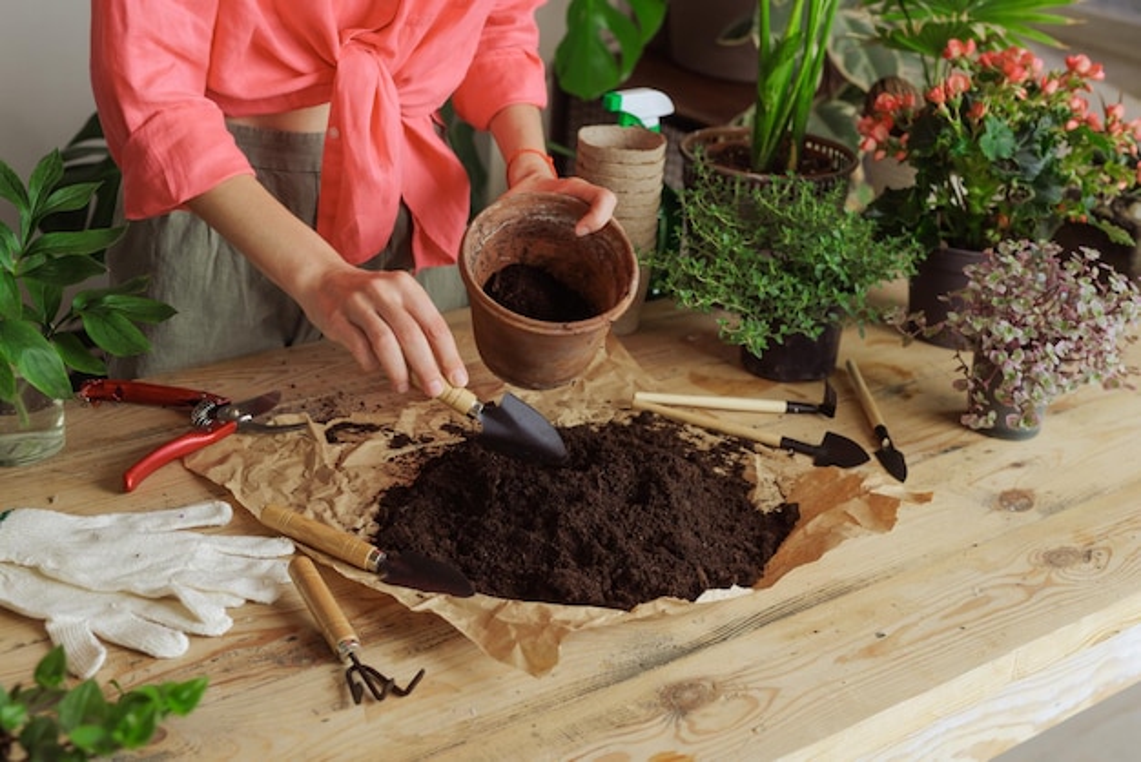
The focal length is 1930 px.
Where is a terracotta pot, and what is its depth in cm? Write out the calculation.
Pixel: (564, 263)
Edges: (542, 387), (547, 194)
Span in pixels = sqrt((547 - 542)**2 + (387 - 194)**2) = 193 px
Actual span ~ 16.1 cm
Distance = focal length * actual span / span in pixels = 1930 * 16.1 / 193 = 161.0 cm
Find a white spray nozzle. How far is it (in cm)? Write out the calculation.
Pixel: (638, 106)
Edges: (602, 101), (673, 112)
Span in pixels = sqrt((673 - 602)**2 + (112 - 101)**2) = 72 px
Actual span ~ 7.1 cm
Distance = focal length * actual span / span in pixels = 1930 * 7.1 / 72 = 190.3 cm
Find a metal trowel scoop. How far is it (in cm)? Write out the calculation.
Pixel: (511, 425)
Edges: (443, 392), (565, 454)
Span in pixels = sqrt((565 - 443)**2 + (454 - 392)**2) = 137 px
Actual span ~ 11.3 cm
Distance = focal length * actual span / span in pixels = 1930 * 11.3 / 137 = 159.2 cm
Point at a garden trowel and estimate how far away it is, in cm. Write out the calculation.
Pixel: (819, 453)
Edges: (635, 405), (868, 460)
Span in pixels = sqrt((868 - 635)**2 + (460 - 405)**2) = 239 px
Actual span ~ 20.6 cm
Distance = focal length * actual span / span in pixels = 1930 * 20.6 / 239 = 166.4 cm
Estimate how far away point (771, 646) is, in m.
1.43
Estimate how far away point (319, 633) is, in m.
1.42
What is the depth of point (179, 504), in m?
1.54
